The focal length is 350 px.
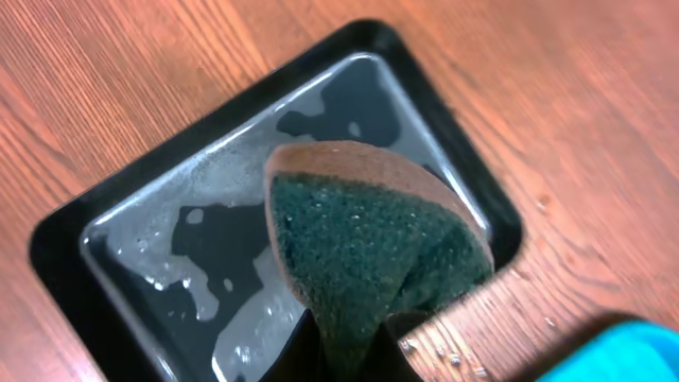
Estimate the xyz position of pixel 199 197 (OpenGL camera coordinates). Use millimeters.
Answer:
(-102, -4, -248)

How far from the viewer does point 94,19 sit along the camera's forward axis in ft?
0.838

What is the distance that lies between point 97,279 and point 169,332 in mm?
63

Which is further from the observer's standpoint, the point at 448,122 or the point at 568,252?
the point at 568,252

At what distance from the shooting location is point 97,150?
25.3cm

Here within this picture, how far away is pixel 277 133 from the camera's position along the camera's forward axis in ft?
0.824

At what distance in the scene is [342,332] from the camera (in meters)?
0.069

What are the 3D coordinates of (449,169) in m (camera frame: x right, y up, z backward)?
(0.080, 0.017, -0.253)

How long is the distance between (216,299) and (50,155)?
16.3cm

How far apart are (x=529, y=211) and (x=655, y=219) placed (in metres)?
0.100

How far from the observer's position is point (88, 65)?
0.834ft

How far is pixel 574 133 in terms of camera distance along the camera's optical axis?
0.869 feet

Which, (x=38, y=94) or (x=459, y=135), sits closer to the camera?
(x=459, y=135)

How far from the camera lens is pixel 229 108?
0.224m

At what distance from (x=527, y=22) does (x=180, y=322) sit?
345 mm

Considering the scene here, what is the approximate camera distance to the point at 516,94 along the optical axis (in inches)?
10.40

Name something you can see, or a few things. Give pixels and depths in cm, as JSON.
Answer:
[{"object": "sponge", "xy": [365, 239], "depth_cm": 7.6}, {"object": "black tray", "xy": [96, 229], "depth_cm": 24.5}]
